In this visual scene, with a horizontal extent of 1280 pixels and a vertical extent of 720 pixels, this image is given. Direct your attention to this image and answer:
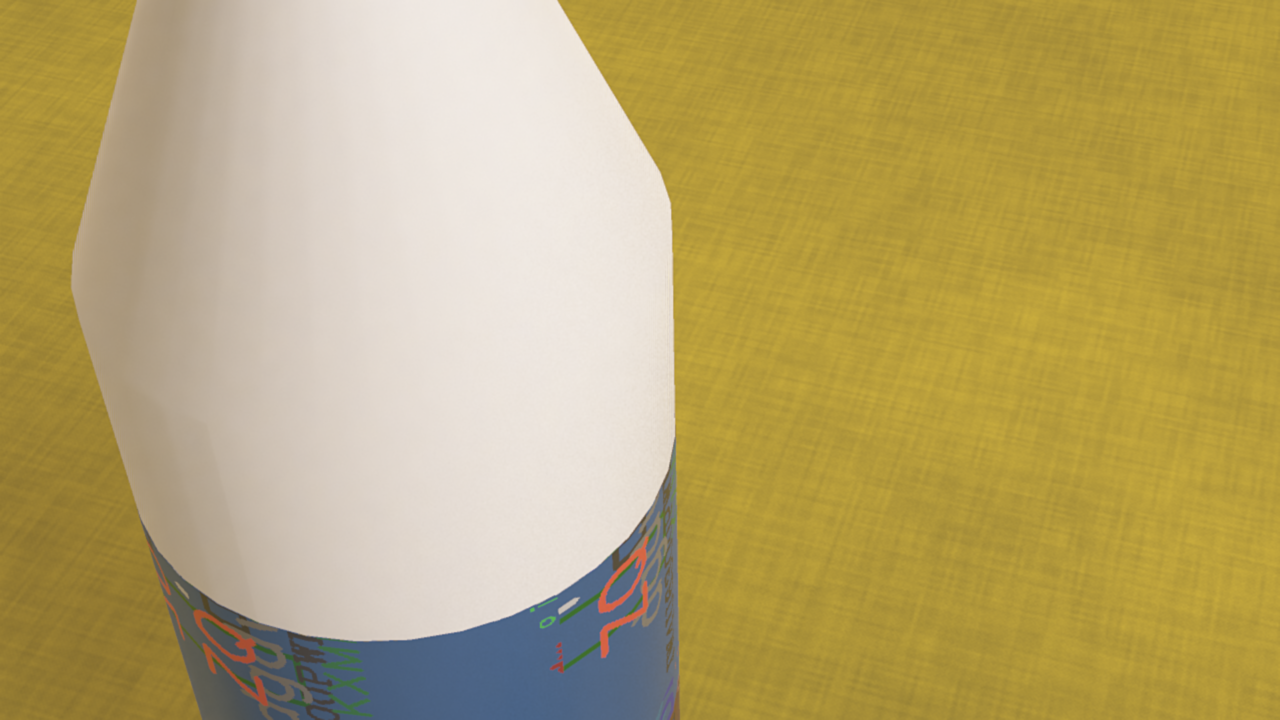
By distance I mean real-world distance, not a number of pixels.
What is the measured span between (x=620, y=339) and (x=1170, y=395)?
289 mm

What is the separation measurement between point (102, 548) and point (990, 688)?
0.692 feet

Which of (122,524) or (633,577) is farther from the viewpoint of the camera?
(122,524)

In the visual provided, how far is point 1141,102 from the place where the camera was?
0.568 metres

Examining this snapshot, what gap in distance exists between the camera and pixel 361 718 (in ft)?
0.807

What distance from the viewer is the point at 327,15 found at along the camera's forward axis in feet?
0.635

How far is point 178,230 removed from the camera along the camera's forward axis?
8.14 inches

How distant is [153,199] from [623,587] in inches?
3.28

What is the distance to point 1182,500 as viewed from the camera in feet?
1.475

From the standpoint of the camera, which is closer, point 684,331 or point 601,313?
point 601,313

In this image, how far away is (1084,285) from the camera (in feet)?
1.665

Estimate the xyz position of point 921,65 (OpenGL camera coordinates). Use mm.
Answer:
(88, 93, -585)

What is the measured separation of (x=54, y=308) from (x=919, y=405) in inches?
9.28

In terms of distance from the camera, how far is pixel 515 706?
9.83 inches

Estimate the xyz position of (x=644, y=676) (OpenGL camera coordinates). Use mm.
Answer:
(1, -46, -271)

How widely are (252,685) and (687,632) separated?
0.186 metres

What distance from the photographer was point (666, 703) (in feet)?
0.940

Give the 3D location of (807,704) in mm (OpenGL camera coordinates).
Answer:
(37, -76, -408)

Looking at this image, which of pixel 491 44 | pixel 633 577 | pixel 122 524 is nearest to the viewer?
pixel 491 44

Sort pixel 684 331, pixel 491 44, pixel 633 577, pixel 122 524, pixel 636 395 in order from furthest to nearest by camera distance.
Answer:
pixel 684 331
pixel 122 524
pixel 633 577
pixel 636 395
pixel 491 44

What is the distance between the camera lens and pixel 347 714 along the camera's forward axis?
246mm
